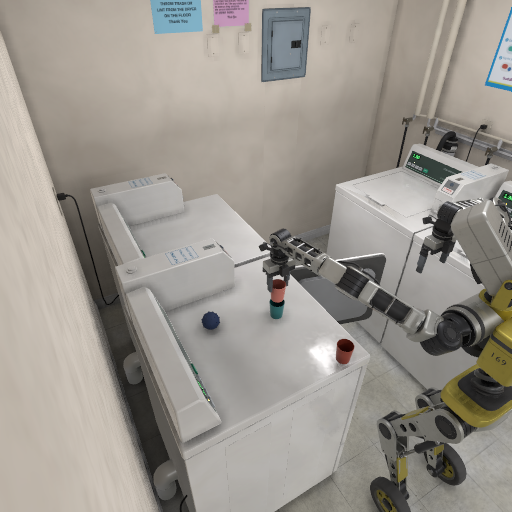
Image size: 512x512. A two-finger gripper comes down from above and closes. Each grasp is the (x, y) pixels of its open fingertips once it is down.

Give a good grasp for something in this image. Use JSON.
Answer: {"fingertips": [[330, 355], [357, 358]]}

